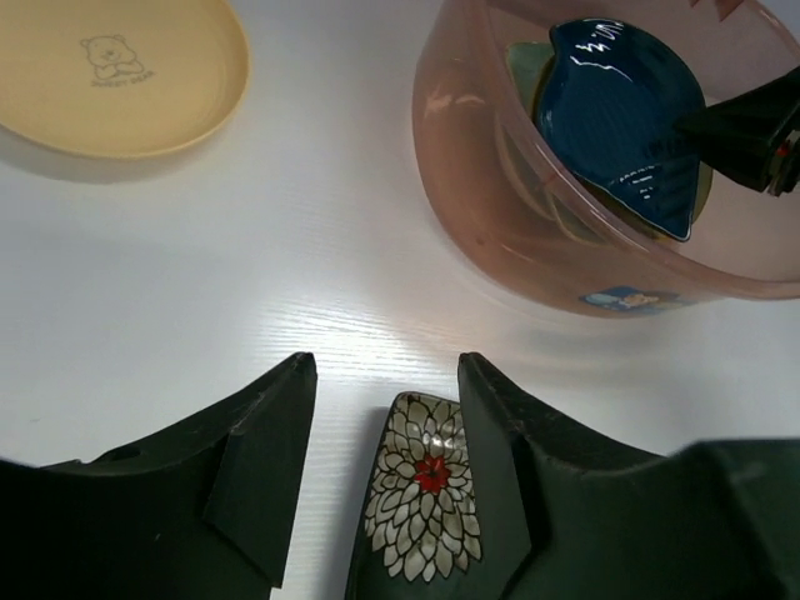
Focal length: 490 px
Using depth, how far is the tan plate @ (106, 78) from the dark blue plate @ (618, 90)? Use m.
0.407 m
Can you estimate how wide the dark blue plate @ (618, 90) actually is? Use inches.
5.3 in
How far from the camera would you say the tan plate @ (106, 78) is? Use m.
0.351 m
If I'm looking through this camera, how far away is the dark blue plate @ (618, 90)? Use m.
0.418 m
